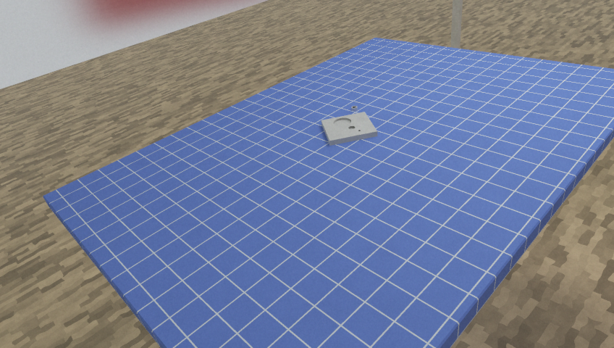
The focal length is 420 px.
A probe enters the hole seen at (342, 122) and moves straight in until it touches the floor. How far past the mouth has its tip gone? 0.5 cm.
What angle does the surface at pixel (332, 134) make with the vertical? 90°.
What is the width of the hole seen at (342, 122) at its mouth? 3.7 cm.
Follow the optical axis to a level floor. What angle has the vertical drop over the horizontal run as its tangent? 33°.
